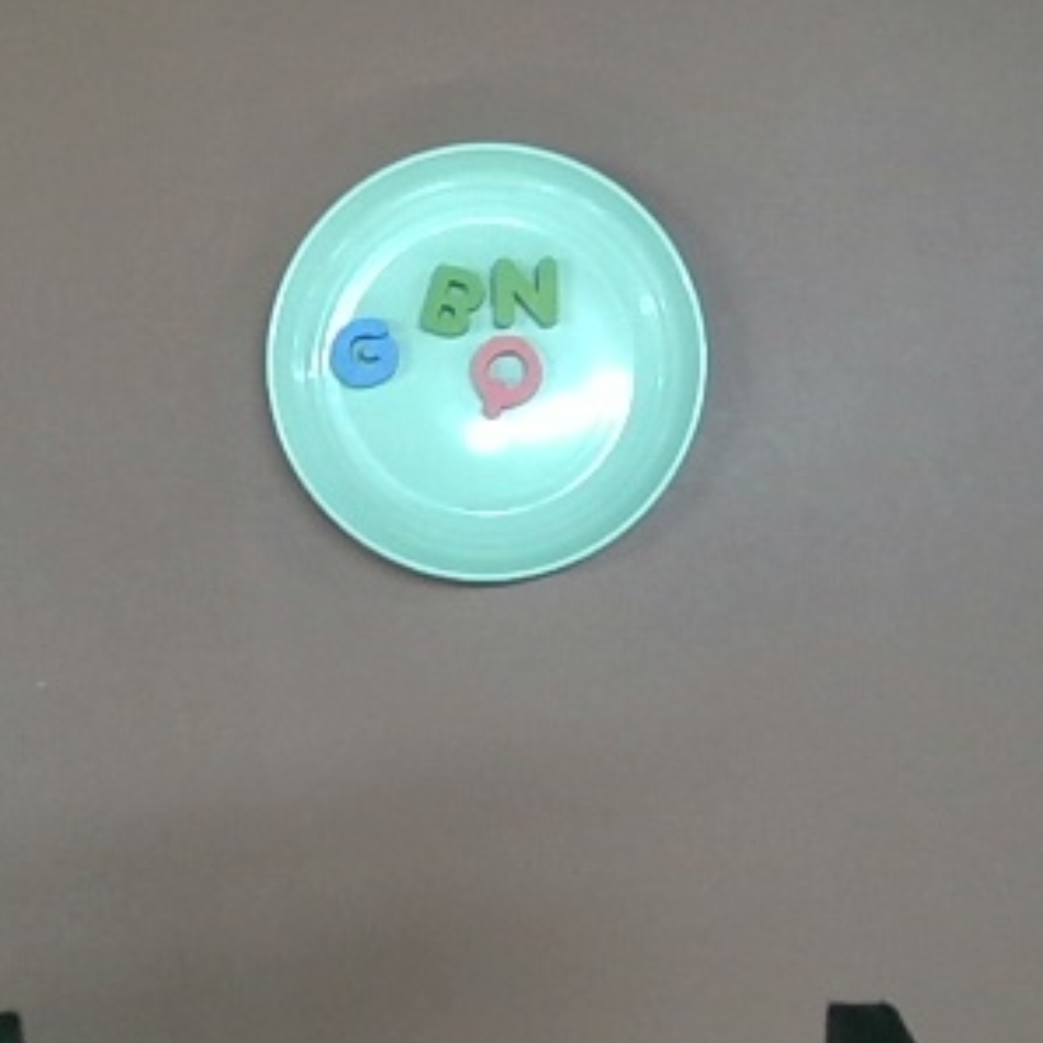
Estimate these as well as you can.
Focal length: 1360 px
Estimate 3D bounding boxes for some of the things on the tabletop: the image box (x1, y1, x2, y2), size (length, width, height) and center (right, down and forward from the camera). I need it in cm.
light green plate: [266, 144, 707, 581], [19.3, 19.3, 1.7], [-1.7, -7.3, 62.8] cm

